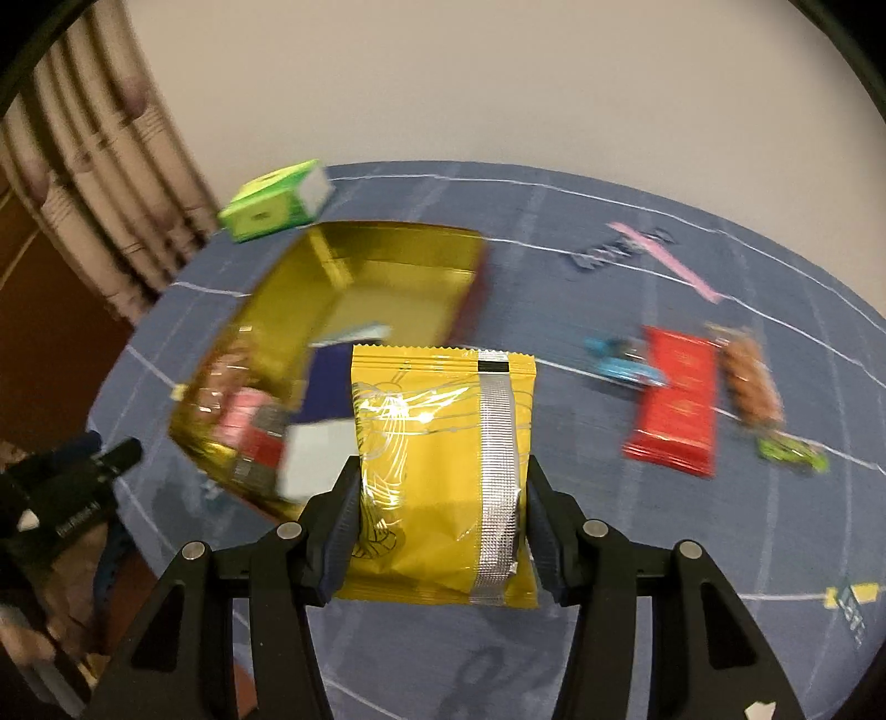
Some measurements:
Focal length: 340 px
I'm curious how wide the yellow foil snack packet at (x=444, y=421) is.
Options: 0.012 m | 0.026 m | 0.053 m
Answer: 0.053 m
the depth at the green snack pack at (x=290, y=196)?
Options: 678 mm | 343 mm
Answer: 343 mm
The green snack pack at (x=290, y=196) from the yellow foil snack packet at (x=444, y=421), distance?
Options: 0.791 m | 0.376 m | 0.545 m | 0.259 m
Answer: 0.376 m
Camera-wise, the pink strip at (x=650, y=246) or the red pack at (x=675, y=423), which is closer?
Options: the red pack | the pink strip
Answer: the red pack
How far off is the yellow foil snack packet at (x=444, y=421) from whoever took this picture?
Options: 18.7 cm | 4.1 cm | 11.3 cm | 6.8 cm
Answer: 11.3 cm
